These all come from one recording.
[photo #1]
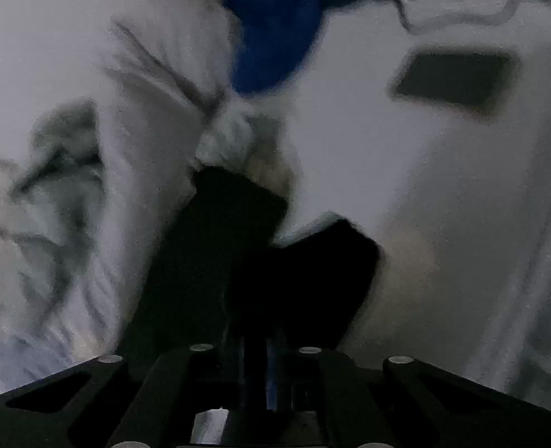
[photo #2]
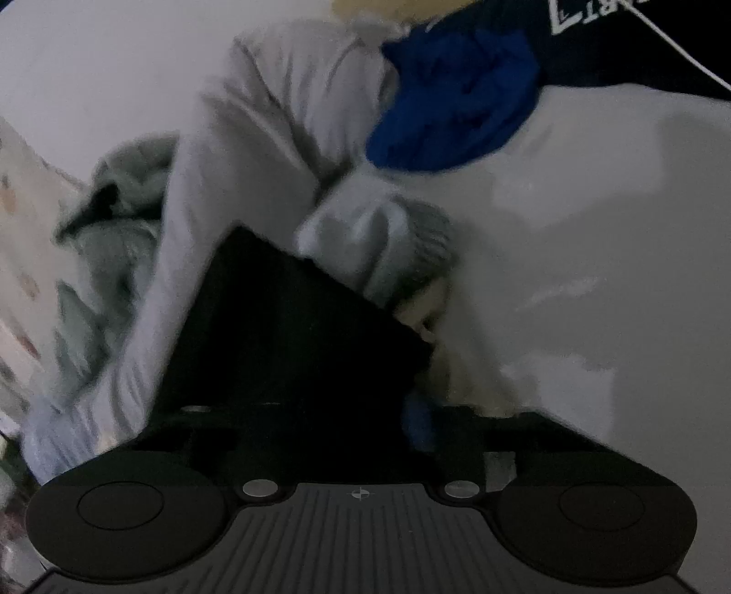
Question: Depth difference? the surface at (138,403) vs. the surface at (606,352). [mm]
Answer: approx. 356 mm

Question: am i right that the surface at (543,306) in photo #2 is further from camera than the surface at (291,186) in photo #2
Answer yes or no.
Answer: no

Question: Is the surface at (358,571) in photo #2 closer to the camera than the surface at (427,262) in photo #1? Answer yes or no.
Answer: yes

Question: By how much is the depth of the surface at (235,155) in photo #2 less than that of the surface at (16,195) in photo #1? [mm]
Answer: 421 mm

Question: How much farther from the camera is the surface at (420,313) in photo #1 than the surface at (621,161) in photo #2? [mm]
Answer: 160 mm

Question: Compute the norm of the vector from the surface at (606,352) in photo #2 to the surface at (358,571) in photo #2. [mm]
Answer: approx. 131 mm

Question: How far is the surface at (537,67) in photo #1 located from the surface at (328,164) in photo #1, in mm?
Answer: approx. 286 mm

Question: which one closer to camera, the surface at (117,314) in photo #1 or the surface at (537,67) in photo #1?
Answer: the surface at (537,67) in photo #1

